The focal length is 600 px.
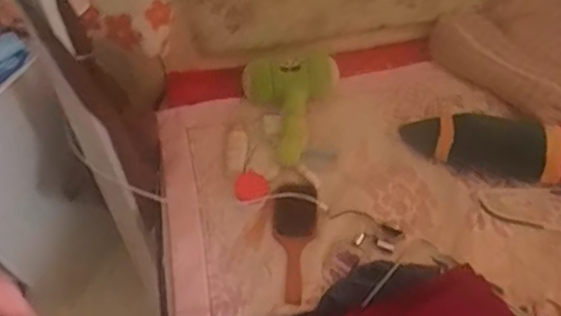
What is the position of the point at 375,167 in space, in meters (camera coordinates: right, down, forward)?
(0.181, 0.018, 1.145)

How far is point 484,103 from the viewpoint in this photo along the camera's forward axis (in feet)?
3.987

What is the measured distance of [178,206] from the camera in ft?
3.622

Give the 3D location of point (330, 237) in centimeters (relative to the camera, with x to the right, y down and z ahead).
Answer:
(8.8, 14.0, 105.4)

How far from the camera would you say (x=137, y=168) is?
42.90 inches

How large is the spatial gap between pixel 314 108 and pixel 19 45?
0.561 meters

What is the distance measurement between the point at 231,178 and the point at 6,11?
0.476m

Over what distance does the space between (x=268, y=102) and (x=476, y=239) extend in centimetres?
47.6

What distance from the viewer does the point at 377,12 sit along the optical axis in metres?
1.196

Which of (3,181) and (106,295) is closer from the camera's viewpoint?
(3,181)

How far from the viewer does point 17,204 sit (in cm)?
124.7

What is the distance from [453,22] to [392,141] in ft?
0.974

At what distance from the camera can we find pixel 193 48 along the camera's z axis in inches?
47.91

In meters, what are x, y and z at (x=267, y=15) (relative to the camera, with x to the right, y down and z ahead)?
(-0.025, -0.282, 1.188)

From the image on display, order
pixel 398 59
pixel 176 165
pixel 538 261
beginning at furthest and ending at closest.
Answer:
pixel 398 59 → pixel 176 165 → pixel 538 261

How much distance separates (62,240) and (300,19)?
0.710m

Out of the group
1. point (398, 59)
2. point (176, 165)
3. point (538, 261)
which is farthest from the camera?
point (398, 59)

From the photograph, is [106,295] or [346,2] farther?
[106,295]

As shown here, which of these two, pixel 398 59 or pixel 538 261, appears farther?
pixel 398 59

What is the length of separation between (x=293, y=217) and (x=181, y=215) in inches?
8.01

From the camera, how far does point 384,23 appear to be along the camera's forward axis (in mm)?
1224

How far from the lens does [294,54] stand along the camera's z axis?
122.5cm

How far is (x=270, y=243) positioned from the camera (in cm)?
106.0
